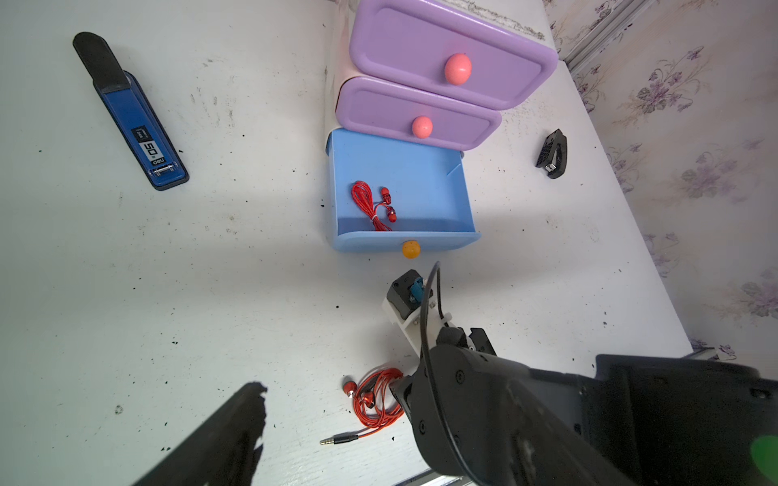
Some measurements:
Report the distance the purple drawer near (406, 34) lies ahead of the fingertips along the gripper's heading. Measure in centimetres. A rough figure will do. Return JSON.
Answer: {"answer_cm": 21}
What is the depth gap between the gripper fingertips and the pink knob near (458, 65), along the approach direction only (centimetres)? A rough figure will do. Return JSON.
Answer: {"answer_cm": 22}
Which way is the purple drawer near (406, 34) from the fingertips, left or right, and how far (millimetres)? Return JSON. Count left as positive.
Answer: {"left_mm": -19}
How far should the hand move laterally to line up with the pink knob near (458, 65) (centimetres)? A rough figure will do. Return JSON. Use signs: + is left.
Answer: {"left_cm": -7}
